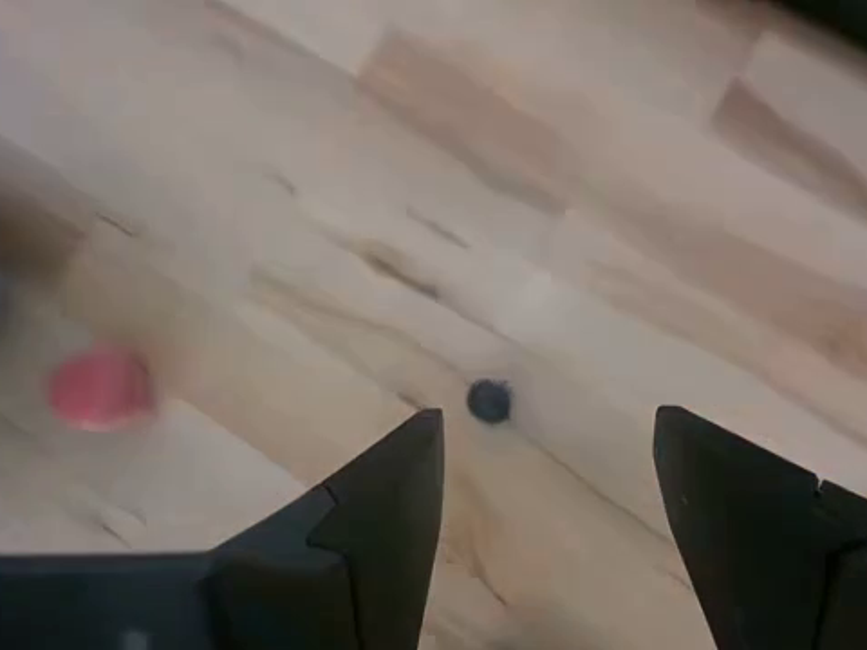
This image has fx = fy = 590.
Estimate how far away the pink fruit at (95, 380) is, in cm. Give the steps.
Real size ≈ 2.8 cm
Opposite edges: (85, 352), (113, 428)
Size in the image = sqrt((113 - 85)^2 + (428 - 352)^2) = 81 px
Depth = focal length * real size / size in the image = 590 * 2.8 / 81 = 20.4 cm
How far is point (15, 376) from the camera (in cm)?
21.9
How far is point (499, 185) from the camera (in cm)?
20.7
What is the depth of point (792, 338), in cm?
19.4
